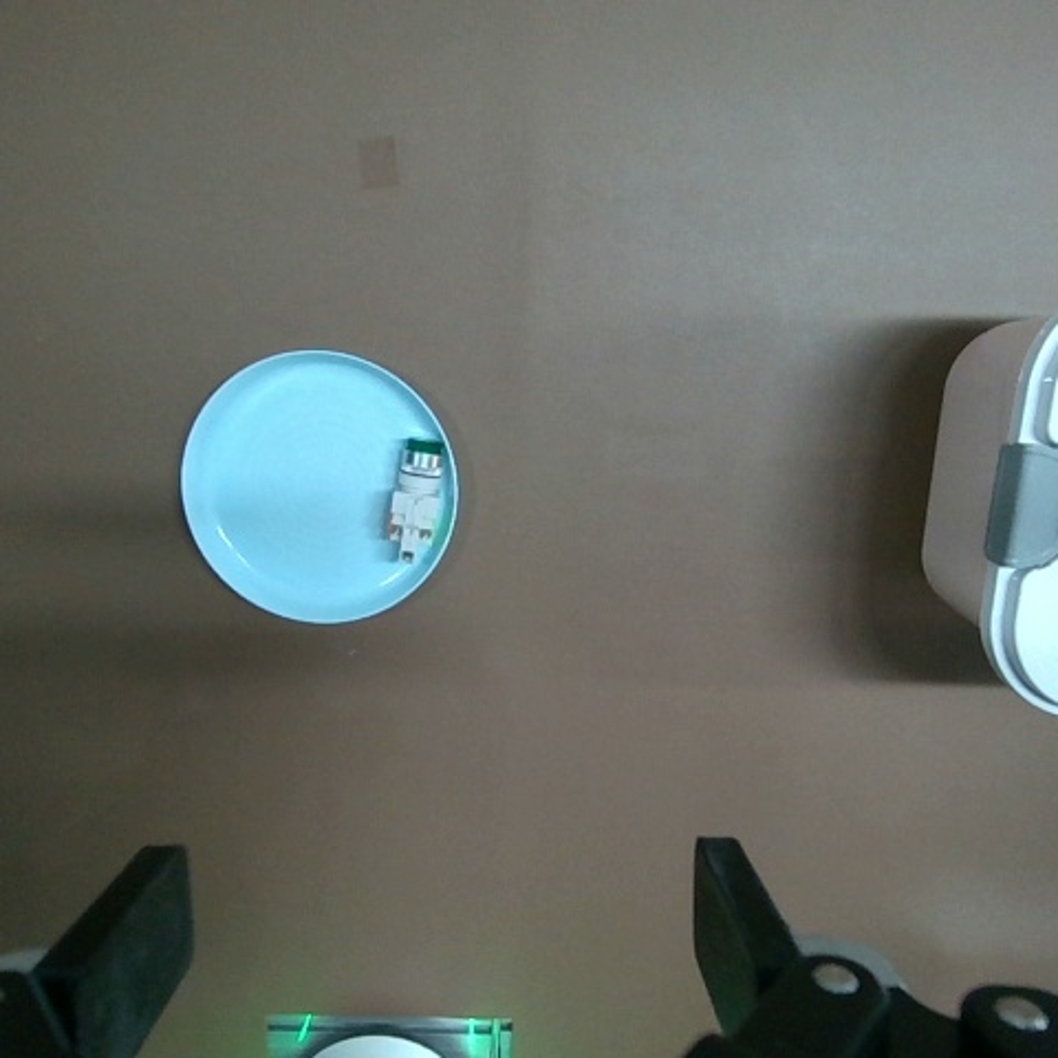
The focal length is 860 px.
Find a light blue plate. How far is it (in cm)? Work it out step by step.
Position in the image: (296, 441)
Opposite edges: (181, 487), (457, 487)
Span in pixels = 457 - 181 = 276 px
Actual span ≈ 18.6 cm
Distance = focal length * actual span / span in pixels = 860 * 18.6 / 276 = 58.0 cm
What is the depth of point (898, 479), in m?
0.587
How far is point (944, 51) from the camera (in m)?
0.527
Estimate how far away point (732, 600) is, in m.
0.607
